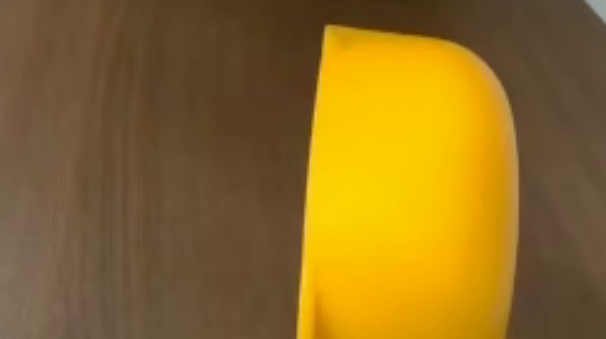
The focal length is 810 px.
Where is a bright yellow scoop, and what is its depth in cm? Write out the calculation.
Position in the image: (407, 260)
Endpoints: (304, 220), (513, 234)
Size in the image = sqrt((513 - 304)**2 + (234 - 220)**2) = 209 px
Real size ~ 3.0 cm
Depth = focal length * real size / size in the image = 810 * 3.0 / 209 = 11.6 cm
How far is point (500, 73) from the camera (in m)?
0.613
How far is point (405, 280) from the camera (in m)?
0.106
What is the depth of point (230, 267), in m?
0.408
